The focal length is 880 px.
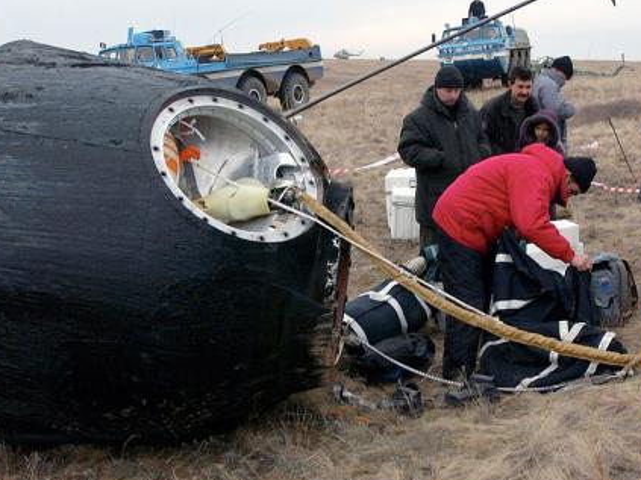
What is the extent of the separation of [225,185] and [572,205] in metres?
5.70

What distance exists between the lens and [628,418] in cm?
375

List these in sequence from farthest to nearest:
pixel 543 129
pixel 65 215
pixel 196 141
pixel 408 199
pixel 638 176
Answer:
pixel 638 176
pixel 408 199
pixel 543 129
pixel 196 141
pixel 65 215

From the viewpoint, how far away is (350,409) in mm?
4558

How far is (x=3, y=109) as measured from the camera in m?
3.72

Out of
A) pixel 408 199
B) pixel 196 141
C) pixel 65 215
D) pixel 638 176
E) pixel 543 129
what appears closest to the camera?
pixel 65 215

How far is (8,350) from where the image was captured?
353cm

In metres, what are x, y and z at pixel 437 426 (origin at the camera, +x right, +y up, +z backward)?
(0.57, -0.91, -4.22)

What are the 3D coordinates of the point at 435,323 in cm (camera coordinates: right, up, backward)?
(76, -55, -574)

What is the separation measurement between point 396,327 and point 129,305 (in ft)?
6.83

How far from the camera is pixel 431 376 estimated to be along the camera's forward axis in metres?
4.72

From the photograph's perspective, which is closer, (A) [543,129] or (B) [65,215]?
(B) [65,215]

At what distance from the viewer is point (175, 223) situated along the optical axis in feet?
11.4

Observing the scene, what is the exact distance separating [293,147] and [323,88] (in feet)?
88.2

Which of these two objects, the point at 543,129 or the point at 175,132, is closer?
the point at 175,132

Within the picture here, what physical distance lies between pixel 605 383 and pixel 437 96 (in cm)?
216

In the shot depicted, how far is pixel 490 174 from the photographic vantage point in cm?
454

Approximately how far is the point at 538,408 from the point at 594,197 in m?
5.47

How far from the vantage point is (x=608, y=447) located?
3.48m

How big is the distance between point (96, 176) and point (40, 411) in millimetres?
1012

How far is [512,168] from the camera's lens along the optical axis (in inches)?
174

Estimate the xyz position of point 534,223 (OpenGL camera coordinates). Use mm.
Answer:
(1064, 84, -4309)

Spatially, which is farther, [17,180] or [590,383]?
[590,383]
